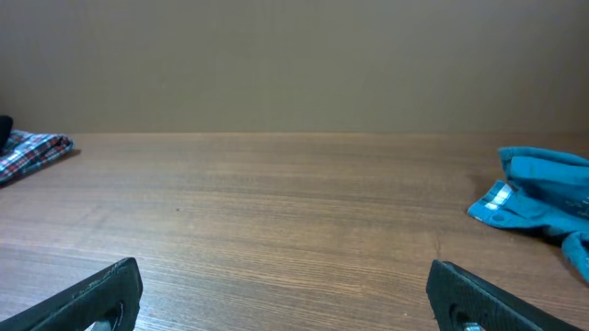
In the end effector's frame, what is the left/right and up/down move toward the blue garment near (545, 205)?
right: 28.8 centimeters / down: 11.1 centimeters
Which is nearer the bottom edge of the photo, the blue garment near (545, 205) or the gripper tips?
the gripper tips
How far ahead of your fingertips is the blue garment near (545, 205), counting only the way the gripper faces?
about 21.8 centimeters
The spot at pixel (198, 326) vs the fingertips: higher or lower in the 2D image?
lower
